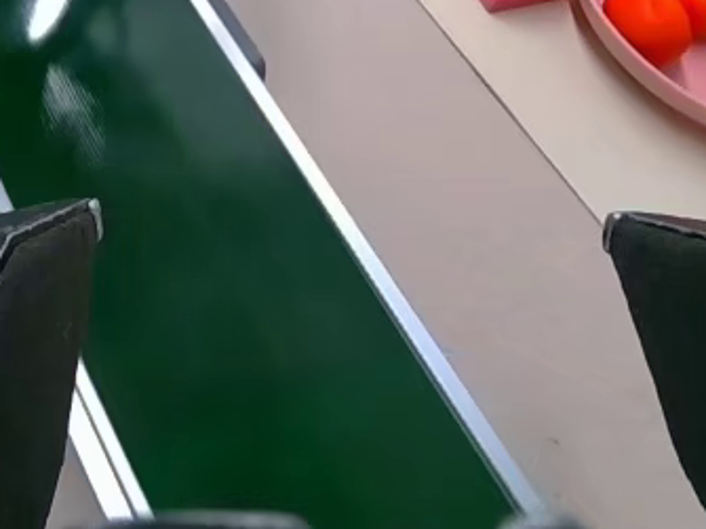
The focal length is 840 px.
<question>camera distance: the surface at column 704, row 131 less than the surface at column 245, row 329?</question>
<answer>No.</answer>
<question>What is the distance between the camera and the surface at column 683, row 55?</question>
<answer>388mm.</answer>
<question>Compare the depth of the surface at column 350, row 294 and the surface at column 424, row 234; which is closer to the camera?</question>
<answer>The surface at column 350, row 294.</answer>
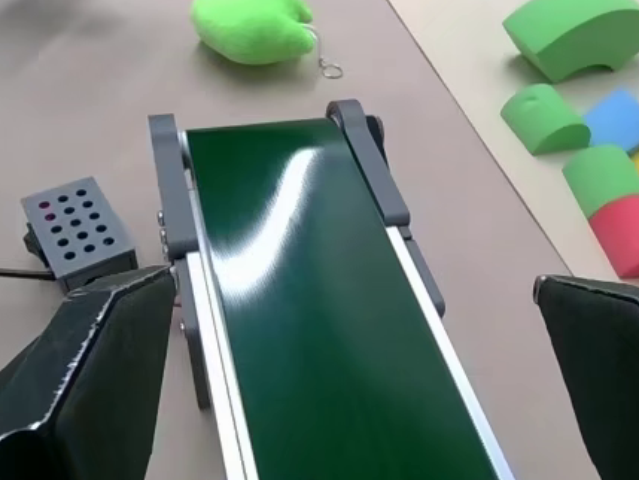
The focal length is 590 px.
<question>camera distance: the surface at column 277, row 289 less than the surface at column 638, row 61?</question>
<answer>Yes.</answer>
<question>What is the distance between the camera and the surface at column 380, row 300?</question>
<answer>246mm.</answer>
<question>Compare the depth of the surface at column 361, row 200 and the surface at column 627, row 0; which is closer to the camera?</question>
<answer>The surface at column 361, row 200.</answer>
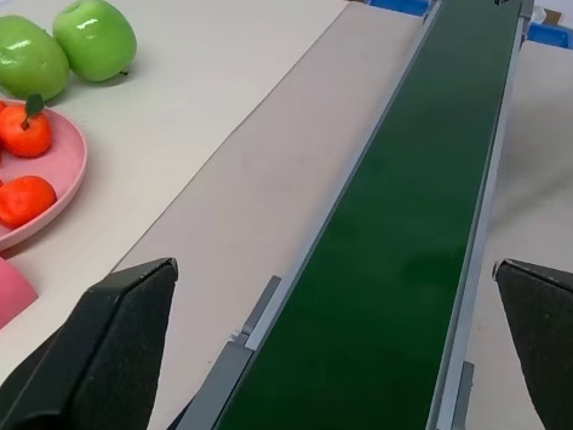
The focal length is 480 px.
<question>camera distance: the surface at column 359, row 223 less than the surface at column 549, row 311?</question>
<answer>No.</answer>
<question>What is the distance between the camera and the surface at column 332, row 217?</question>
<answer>282mm.</answer>
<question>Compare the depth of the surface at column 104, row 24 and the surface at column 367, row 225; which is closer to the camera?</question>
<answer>The surface at column 367, row 225.</answer>
